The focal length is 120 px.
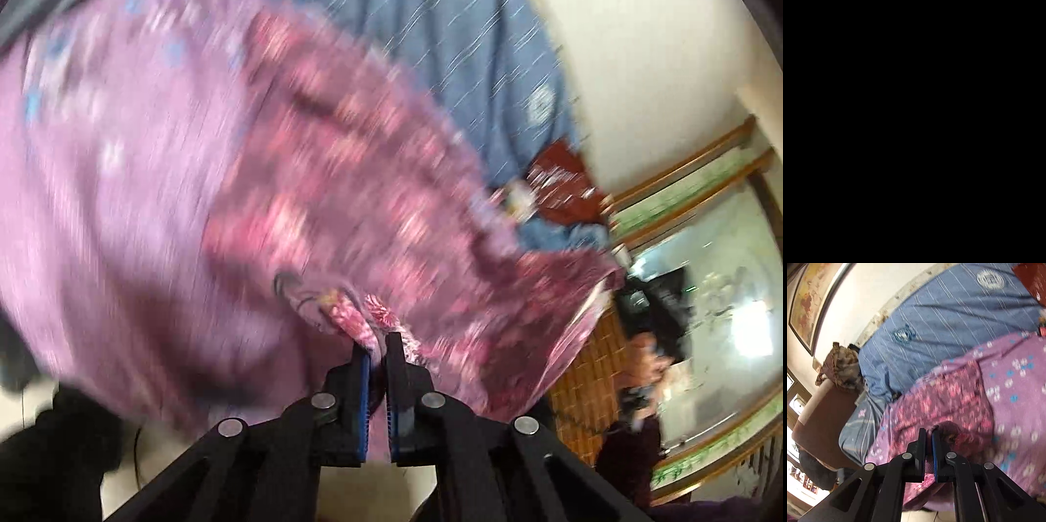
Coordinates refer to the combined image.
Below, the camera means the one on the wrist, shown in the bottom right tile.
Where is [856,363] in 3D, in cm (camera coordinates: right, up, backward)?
(-49.7, 24.6, -92.0)

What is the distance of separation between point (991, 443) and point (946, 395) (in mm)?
228

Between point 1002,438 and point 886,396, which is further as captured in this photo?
point 886,396

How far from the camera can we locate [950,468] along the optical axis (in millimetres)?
66

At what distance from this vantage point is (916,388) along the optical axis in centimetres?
66.4

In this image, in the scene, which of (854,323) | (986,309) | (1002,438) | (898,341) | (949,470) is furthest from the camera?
(854,323)

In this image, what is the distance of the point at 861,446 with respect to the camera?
58.9 cm

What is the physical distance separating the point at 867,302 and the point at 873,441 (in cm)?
101.9

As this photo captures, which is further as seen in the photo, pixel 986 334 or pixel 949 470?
pixel 986 334

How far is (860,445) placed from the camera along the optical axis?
0.59m

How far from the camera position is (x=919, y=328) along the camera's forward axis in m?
0.56

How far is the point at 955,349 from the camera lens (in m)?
0.52

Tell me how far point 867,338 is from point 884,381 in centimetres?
51.1

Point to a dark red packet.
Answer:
(1044,285)

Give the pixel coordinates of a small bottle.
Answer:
(1044, 329)

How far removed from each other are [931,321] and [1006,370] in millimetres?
399

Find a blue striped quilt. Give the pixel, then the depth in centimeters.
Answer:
(954, 328), 47.7 centimeters

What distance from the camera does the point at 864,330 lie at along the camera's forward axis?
924 mm

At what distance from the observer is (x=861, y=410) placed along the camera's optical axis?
809 mm

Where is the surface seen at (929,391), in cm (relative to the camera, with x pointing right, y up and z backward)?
(5.4, 0.5, -49.6)

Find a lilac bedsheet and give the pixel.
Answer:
(1034, 392)
